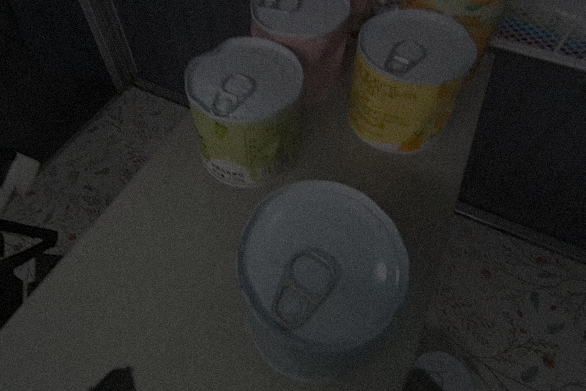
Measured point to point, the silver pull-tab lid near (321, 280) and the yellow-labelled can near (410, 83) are 134 mm apart.
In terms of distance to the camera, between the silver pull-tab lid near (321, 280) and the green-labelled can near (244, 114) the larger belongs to the green-labelled can.
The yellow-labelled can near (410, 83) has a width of 70 mm.
